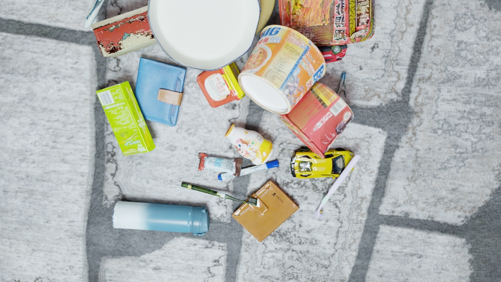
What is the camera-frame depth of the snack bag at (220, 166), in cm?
82.9
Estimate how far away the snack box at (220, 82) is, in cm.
75.6
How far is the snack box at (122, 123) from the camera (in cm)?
78.2
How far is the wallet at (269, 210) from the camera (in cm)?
86.3
